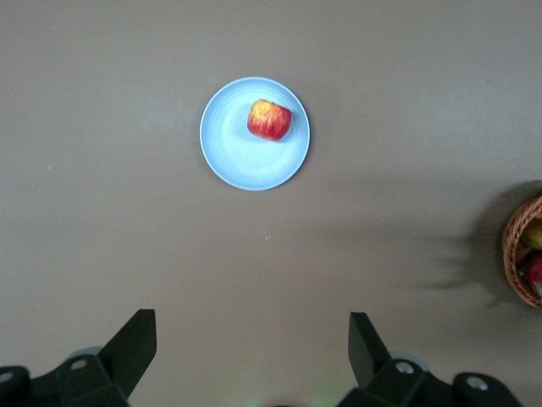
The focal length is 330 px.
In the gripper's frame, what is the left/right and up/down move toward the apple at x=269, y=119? right by 3 millimeters, then up by 173 millimeters
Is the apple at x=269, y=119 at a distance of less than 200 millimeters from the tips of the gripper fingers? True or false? false
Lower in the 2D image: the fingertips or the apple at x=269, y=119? the fingertips
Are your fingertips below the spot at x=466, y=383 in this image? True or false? false
